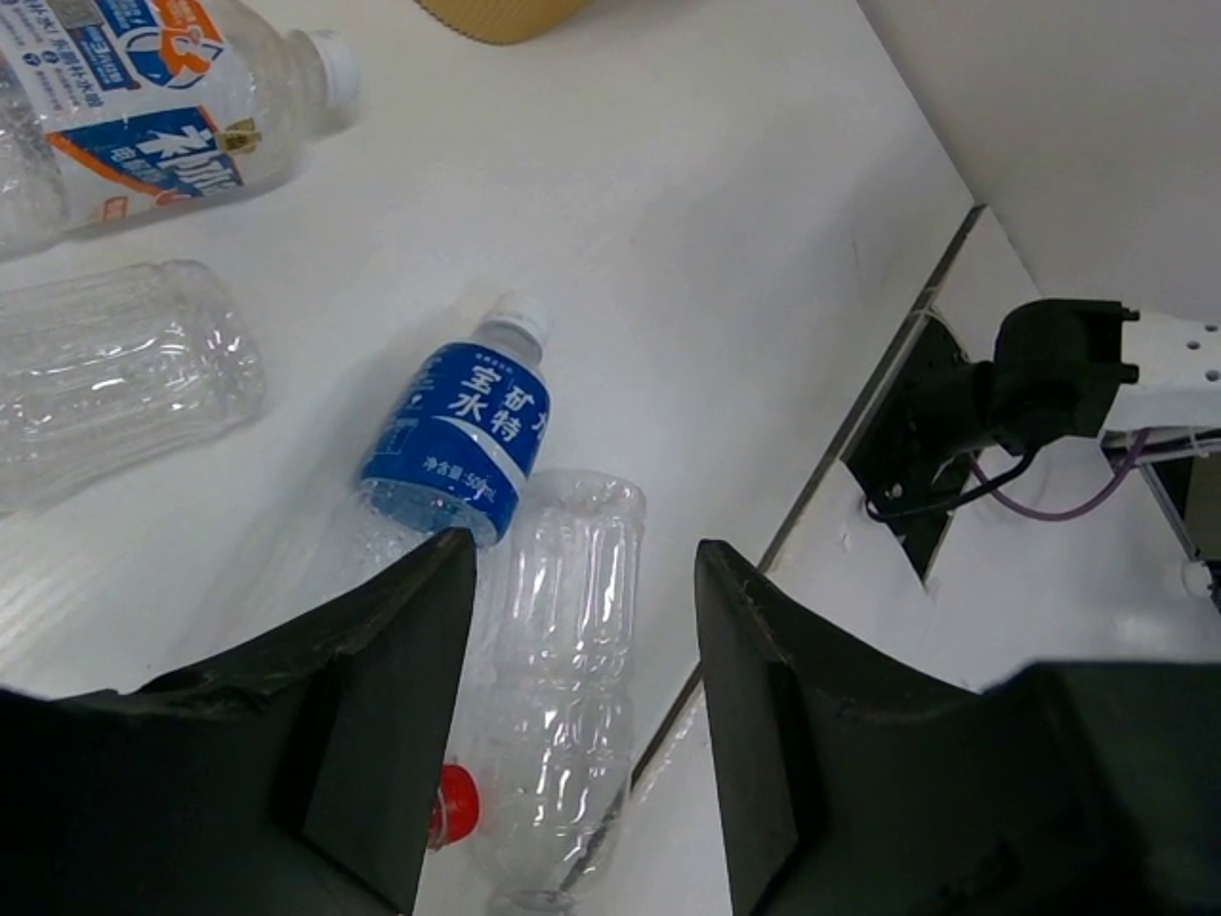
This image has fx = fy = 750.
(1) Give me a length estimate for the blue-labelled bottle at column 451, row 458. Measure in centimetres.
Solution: ~11.7 cm.
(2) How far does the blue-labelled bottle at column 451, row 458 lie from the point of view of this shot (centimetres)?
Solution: ~28.9 cm.
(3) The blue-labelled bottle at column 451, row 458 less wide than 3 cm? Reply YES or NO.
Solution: NO.
